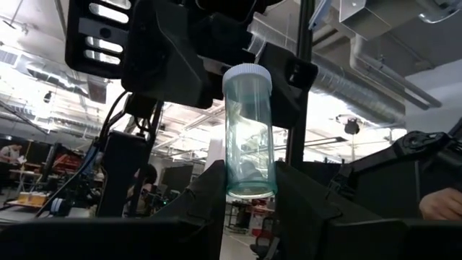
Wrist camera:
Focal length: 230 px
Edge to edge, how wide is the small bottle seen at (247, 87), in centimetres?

approx. 2.1 centimetres

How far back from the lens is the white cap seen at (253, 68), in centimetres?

approx. 11.4 centimetres

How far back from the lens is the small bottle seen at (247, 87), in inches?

approx. 4.4 inches

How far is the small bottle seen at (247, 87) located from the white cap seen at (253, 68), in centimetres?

approx. 1.0 centimetres

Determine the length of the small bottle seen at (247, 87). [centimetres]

approx. 6.3 centimetres

